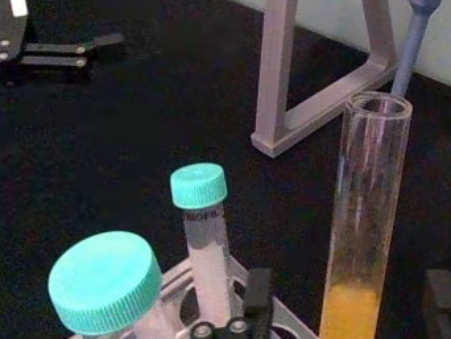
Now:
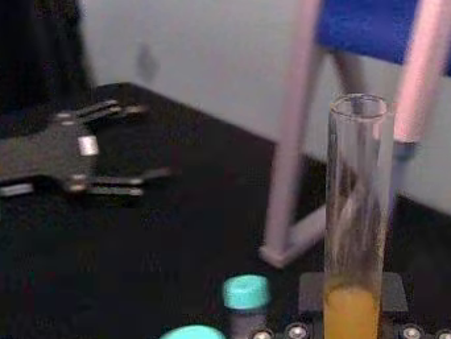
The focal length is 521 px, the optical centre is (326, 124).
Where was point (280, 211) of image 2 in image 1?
[271, 92]
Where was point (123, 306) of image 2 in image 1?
[85, 201]
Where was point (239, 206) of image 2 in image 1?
[228, 88]
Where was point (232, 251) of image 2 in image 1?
[217, 138]
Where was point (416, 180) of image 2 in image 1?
[439, 55]
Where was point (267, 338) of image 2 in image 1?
on the gripper
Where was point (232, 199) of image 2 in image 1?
[221, 80]
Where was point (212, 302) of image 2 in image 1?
hidden
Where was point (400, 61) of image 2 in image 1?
out of view
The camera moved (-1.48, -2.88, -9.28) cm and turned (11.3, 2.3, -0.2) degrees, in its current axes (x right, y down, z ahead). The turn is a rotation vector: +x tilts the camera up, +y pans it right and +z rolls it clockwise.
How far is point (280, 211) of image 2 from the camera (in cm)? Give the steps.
Same point in image 1: (271, 92)
Lens distortion: small
With the camera's turn undone = (271, 92) rotated by (-11.3, -2.3, 0.2) degrees = (249, 195)
Shift in x = 249 − 280 = -31 px
Pixels from centre = 249 − 326 = -77 px
Depth = (focal length × move right − pixels from centre × move ahead) ÷ shift = (521 × (-1.48) − (-77) × (-9.28)) ÷ (-31) = (-771.08 − 714.56) ÷ (-31) = -1485.64 ÷ (-31) = 47.9 cm
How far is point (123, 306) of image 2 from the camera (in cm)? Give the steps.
Same point in image 1: (85, 201)
Lens distortion: small
With the camera's turn undone = (85, 201) rotated by (-11.3, -2.3, 0.2) degrees = (45, 312)
Shift in x = 45 − 123 = -78 px
Pixels from centre = 45 − 326 = -281 px
Depth = (focal length × move right − pixels from centre × move ahead) ÷ shift = (521 × (-1.48) − (-281) × (-9.28)) ÷ (-78) = (-771.08 − 2607.68) ÷ (-78) = -3378.76 ÷ (-78) = 43.3 cm
